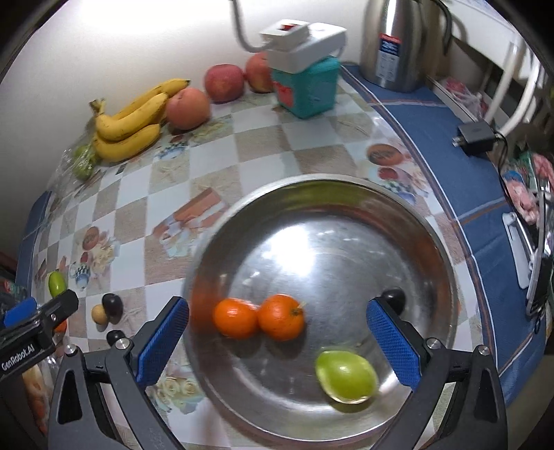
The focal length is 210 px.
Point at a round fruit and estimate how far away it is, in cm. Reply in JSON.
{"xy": [279, 314], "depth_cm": 14.4}
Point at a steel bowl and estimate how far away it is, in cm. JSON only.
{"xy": [328, 241], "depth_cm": 19.3}
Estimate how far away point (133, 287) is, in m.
0.200
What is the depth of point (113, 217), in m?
0.242
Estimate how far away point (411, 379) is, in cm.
5.5
